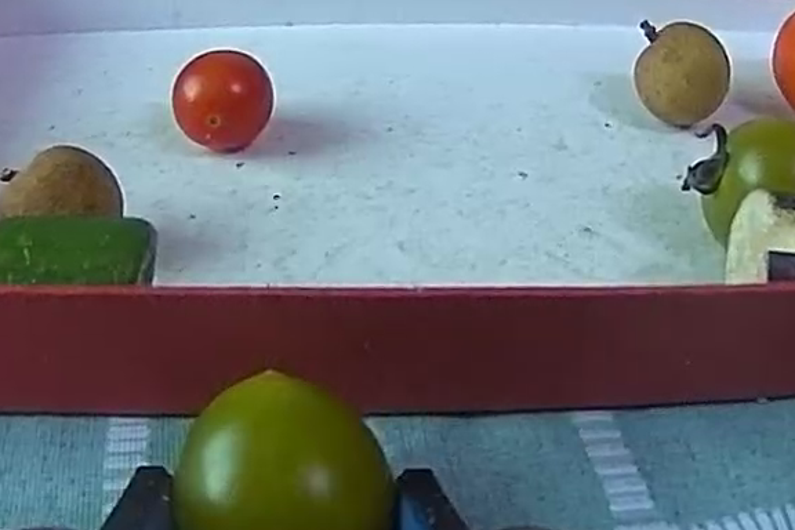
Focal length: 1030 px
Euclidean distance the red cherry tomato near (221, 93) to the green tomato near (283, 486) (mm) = 141
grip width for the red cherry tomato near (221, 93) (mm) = 26
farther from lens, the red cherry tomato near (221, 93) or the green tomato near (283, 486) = red cherry tomato
